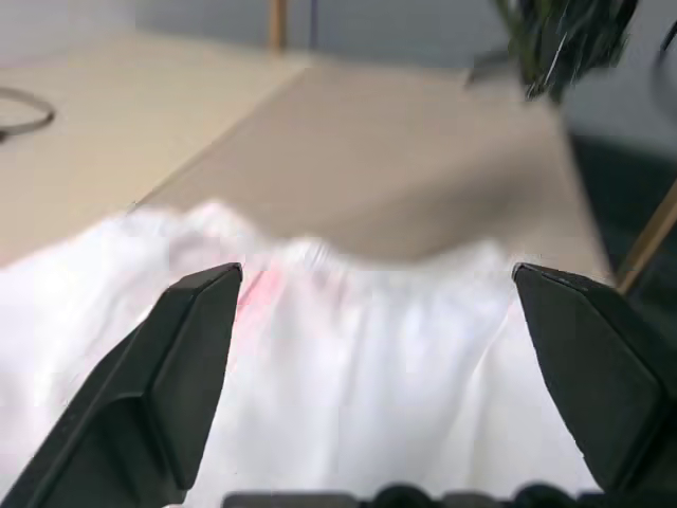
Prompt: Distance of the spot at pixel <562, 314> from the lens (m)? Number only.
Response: 0.084

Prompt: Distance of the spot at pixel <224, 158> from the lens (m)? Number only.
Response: 0.423

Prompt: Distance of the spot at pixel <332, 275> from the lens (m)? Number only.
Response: 0.275

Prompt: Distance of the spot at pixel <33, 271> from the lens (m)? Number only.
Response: 0.266

